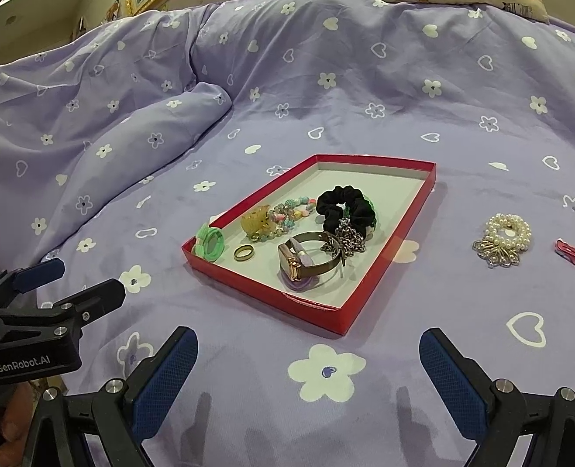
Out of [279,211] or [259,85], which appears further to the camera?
[259,85]

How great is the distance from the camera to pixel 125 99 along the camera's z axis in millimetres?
664

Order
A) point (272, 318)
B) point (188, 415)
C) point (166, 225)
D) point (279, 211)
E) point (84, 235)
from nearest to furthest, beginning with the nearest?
point (188, 415), point (272, 318), point (279, 211), point (166, 225), point (84, 235)

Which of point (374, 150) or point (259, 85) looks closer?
point (374, 150)

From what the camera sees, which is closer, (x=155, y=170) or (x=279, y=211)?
(x=279, y=211)

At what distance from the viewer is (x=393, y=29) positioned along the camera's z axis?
0.438 m

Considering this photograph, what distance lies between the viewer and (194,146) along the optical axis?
28.31 inches

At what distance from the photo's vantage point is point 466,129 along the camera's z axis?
0.408 meters

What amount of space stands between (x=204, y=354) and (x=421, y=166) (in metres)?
0.357

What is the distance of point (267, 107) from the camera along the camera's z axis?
662 mm

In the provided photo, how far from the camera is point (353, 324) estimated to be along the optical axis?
18.3cm

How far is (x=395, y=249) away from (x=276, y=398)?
0.552 feet

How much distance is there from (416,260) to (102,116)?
2.843 ft

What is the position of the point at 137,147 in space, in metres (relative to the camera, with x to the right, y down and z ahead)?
(-0.380, -0.221, 0.580)

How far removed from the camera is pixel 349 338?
0.570 ft

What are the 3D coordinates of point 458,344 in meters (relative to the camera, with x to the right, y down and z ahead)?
(0.114, 0.073, 0.142)

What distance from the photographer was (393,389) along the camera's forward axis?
0.121 meters

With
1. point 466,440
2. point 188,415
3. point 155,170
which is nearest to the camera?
point 466,440

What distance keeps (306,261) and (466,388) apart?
0.174m

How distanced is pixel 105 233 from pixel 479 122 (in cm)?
75.7

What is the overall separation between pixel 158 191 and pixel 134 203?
0.060 meters

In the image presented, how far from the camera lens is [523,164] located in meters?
0.307

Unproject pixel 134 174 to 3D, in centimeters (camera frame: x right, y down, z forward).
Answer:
(-38.2, -15.2, 58.4)
